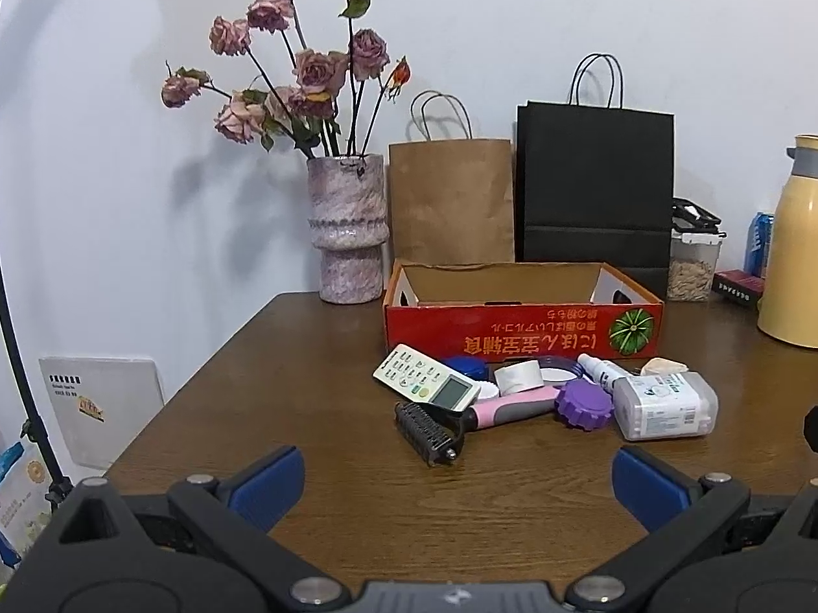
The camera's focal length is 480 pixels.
Input: After turning this image a quarter turn clockwise, is the white remote control above or below the purple ridged cap at <586, 407>?
Output: above
Input: Taking horizontal pixel position as a number rising toward the right, does the purple ridged cap at <586, 407> score higher than the white remote control?
Output: yes
Input: Which direction of camera yaw, right or left, would take the black paper bag at <593, 171> farther from the middle of the image?
Output: left
